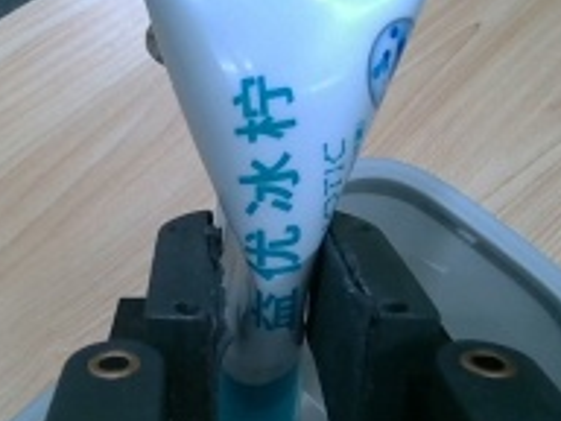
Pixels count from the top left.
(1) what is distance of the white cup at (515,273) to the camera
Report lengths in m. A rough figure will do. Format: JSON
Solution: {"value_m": 0.14}
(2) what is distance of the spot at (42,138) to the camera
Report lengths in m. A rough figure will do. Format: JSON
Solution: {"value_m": 0.29}
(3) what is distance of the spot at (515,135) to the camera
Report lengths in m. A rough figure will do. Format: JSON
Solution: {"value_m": 0.31}
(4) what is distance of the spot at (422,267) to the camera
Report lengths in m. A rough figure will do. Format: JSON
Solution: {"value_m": 0.16}
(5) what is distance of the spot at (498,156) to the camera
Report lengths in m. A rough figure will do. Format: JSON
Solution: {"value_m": 0.30}
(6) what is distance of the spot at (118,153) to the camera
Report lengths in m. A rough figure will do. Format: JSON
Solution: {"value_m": 0.28}
